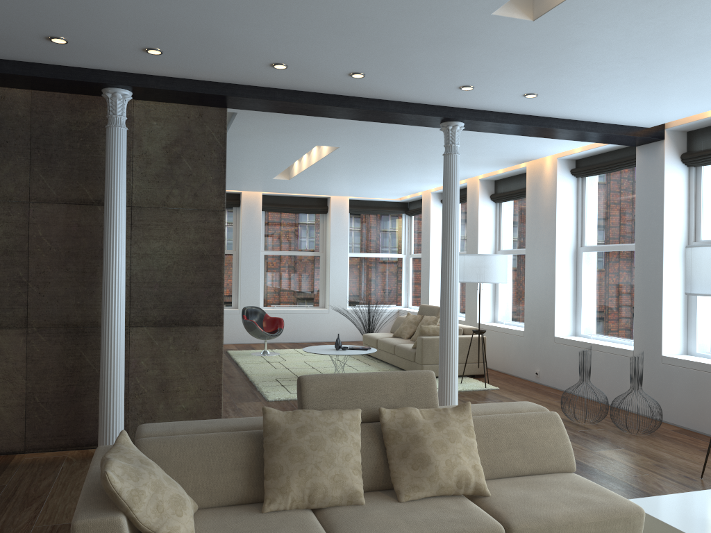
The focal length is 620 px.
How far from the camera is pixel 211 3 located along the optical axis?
3465mm

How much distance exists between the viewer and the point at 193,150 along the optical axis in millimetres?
5300

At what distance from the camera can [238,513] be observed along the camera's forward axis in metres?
2.79

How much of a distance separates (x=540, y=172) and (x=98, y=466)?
702cm

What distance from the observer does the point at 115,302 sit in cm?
482

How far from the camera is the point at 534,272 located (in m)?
8.47

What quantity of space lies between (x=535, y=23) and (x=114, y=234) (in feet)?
11.1

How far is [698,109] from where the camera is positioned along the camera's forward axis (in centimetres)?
553

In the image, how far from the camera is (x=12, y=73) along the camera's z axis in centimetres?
449

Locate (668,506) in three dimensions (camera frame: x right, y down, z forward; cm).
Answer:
(179, 137, 351)

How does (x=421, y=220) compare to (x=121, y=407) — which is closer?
(x=121, y=407)

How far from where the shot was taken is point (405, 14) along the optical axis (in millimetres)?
3576

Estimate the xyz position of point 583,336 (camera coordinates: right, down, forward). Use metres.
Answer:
(2.95, 0.91, 7.97)

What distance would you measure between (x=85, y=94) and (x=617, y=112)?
15.3ft

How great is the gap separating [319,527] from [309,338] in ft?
32.5

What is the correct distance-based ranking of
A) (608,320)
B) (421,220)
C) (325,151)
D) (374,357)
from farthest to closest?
(421,220) → (374,357) → (325,151) → (608,320)

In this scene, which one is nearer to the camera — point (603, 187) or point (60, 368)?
point (60, 368)

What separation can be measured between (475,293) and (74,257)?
259 inches

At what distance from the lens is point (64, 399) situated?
16.4 feet

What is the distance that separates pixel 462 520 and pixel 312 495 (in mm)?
693

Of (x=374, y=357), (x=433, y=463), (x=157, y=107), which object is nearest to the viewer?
(x=433, y=463)

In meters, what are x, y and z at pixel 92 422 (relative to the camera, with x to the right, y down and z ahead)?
(-2.16, 1.29, 5.06)

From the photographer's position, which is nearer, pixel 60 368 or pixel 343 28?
pixel 343 28
